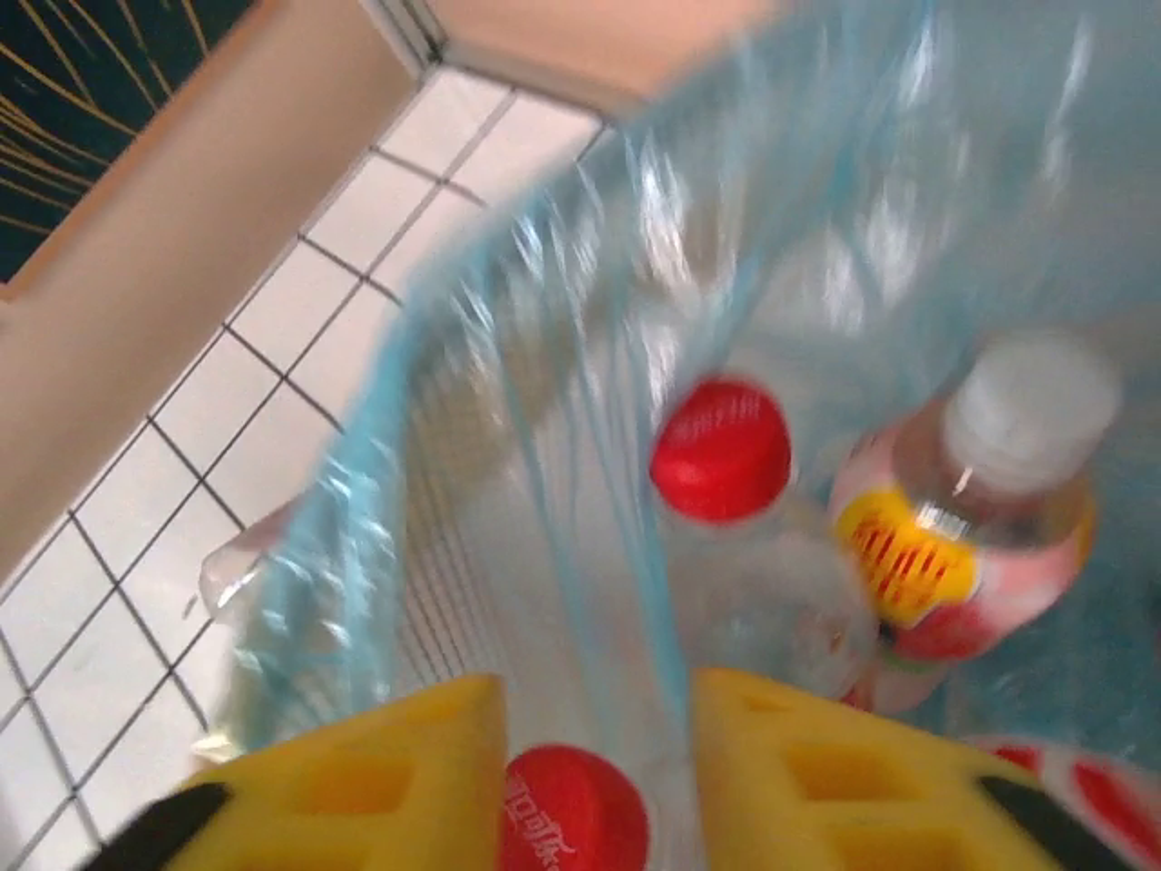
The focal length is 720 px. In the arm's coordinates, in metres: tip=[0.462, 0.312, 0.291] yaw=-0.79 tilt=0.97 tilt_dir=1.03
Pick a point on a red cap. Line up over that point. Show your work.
Red cap: at (719, 467)
Spot straight below the gripper: (801, 772)
Offset right in the image: about 0.013 m (measured in the arm's xy plane; from this camera angle, the point appears left of the landing spot)
Offset up in the image: about 0.050 m
Image right, in the arm's axes = (cos(yaw), sin(yaw)) = (cos(-0.79), sin(-0.79)) = (0.704, -0.710)
Image up, in the arm's axes = (-sin(yaw), cos(yaw)) = (0.710, 0.704)
Move = offset right * image right + offset up * image up = 0.013 * (0.704, -0.710) + 0.050 * (0.710, 0.704) = (0.045, 0.026) m
New position = tip + move = (0.462, 0.312) + (0.045, 0.026) = (0.507, 0.338) m
Length of the move = sqrt(0.045^2 + 0.026^2) = 0.052 m
Lined up to begin with (within 0.02 m)? 0.052 >= 0.02, so no
